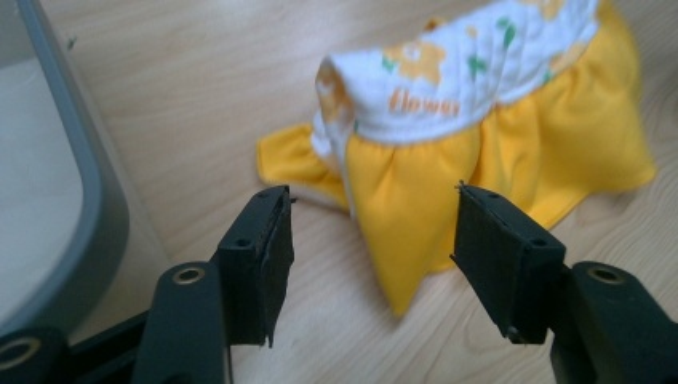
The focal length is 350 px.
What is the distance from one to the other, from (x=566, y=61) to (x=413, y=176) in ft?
0.376

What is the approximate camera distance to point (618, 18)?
0.211 metres

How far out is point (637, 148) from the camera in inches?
7.12

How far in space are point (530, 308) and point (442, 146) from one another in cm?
8.5

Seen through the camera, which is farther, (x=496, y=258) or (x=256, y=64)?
(x=256, y=64)

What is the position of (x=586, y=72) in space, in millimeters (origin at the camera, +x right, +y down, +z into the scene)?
(129, -62, 180)

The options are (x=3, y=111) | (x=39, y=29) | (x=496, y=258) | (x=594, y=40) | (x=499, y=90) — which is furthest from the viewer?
(x=3, y=111)

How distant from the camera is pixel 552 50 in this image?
0.179 meters

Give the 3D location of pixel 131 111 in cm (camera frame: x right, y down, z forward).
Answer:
(-13.7, -5.4, 22.8)

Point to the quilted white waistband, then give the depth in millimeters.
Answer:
(470, 72), 157 millimeters

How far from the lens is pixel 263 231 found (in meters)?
0.078

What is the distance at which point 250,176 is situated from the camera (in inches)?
7.94

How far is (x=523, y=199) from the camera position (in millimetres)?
183

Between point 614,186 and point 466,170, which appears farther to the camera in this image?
point 614,186

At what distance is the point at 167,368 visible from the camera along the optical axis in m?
0.048

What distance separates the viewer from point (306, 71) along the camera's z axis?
0.255 m

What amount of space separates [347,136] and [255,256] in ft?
0.307

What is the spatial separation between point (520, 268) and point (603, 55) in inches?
7.17
